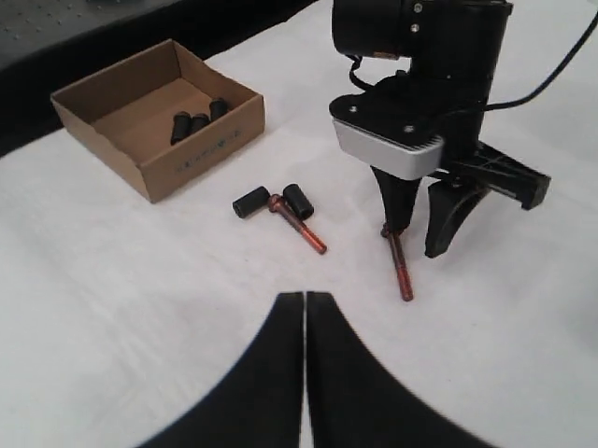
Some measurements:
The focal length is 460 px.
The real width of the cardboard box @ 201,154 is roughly 6 inches.
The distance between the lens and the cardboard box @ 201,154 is 18 inches.
